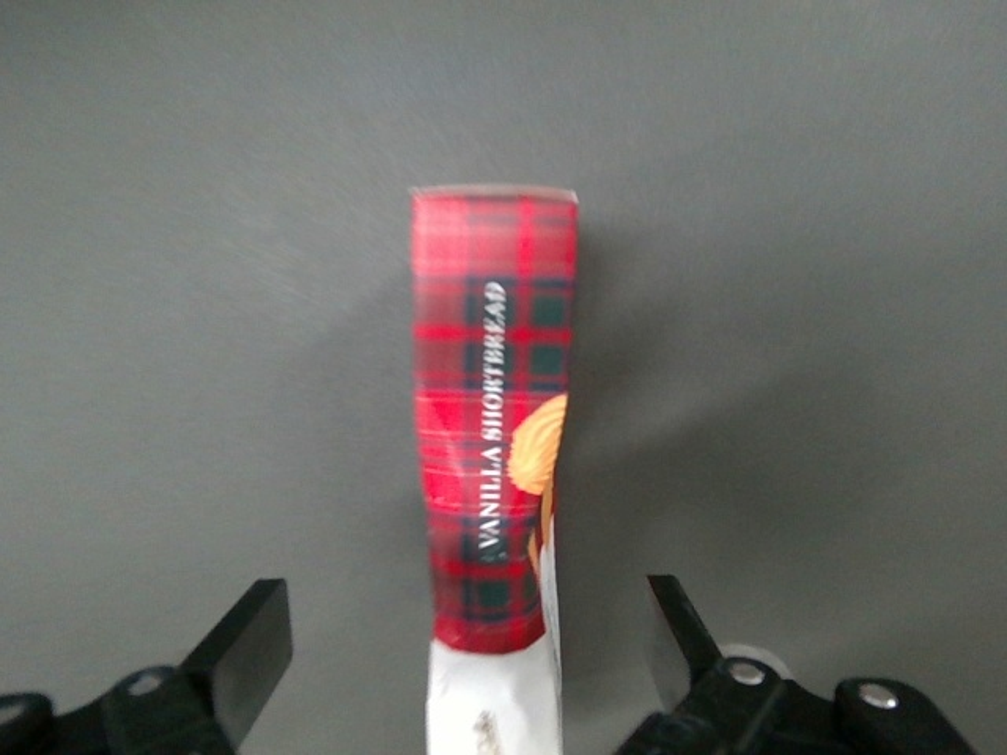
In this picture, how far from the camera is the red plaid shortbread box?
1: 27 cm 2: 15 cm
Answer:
2
